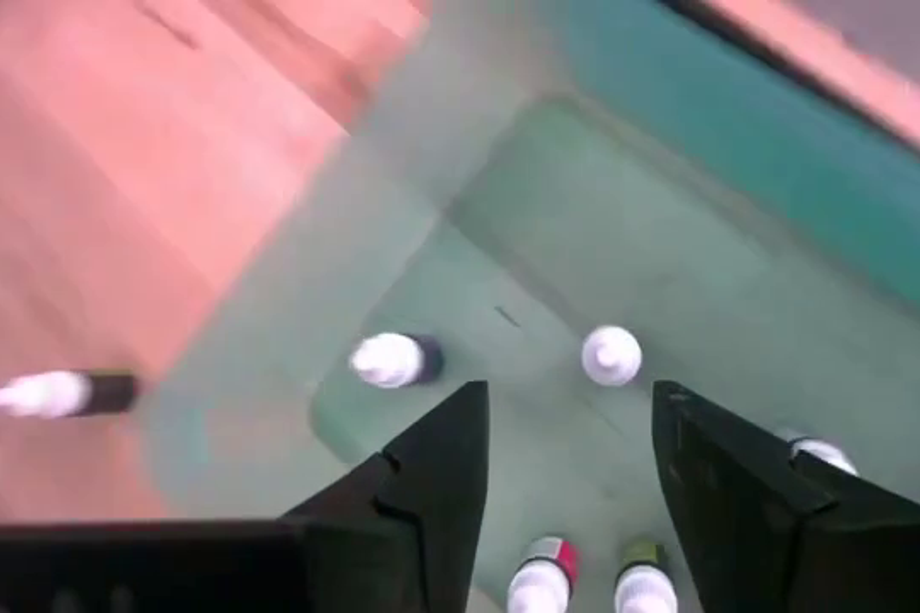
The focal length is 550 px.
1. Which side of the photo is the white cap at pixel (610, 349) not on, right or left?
left
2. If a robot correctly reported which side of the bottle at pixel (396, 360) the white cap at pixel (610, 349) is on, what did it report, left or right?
right
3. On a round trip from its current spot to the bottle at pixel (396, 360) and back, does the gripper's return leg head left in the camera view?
no
